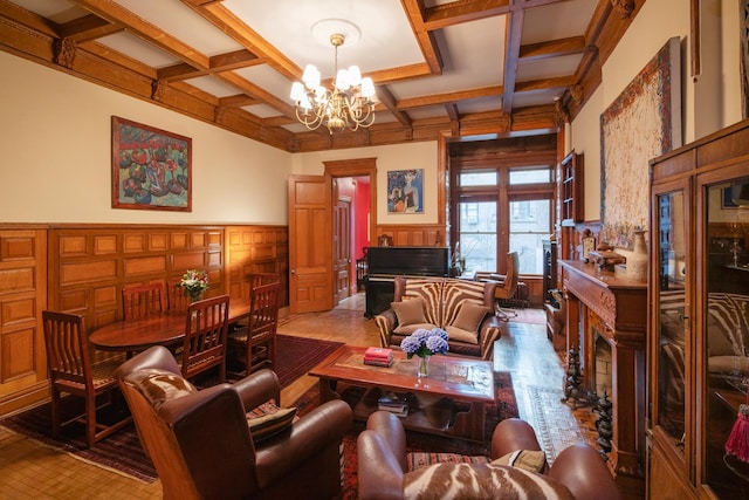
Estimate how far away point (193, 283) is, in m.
3.512
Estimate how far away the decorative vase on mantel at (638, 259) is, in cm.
192.5
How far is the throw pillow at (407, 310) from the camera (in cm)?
366.8
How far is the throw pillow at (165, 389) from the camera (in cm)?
136.0
